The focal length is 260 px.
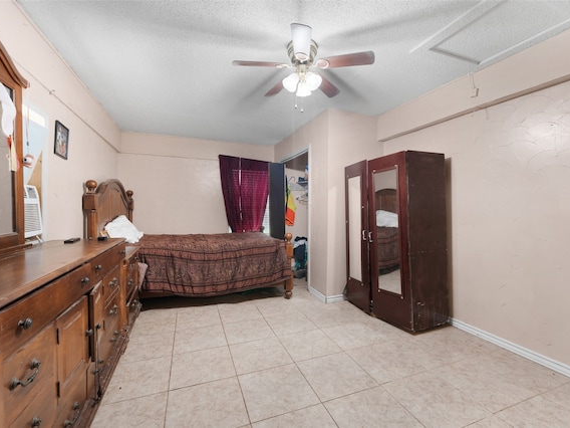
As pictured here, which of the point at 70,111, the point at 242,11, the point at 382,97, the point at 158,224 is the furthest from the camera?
the point at 158,224

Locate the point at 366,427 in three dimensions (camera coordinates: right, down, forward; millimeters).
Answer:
(458, 1188, 1411)

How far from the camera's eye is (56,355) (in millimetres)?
1034

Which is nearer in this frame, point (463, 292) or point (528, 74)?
point (528, 74)

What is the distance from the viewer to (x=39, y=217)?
1.87m

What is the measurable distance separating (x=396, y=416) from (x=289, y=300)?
1.97 m

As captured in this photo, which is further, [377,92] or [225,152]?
[225,152]

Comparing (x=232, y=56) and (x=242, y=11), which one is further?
(x=232, y=56)

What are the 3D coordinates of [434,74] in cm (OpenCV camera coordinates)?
(142, -132, 239)

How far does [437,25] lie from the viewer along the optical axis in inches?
69.3

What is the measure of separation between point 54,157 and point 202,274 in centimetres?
178

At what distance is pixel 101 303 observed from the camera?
1537 mm

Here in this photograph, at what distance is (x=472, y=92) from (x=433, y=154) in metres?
0.61

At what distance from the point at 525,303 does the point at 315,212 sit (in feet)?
7.53

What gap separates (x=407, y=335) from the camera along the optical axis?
94.8 inches

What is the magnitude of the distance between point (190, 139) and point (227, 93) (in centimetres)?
209

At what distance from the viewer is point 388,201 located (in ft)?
8.65

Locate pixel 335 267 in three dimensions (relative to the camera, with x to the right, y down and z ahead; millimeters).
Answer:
(666, 701, 3315)

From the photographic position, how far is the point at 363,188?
294cm

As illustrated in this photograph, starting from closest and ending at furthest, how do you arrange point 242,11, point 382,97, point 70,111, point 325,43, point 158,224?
point 242,11, point 325,43, point 70,111, point 382,97, point 158,224

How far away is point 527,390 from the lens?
1.67m

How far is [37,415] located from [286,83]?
2.18 meters

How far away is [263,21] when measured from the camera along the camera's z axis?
5.69 ft
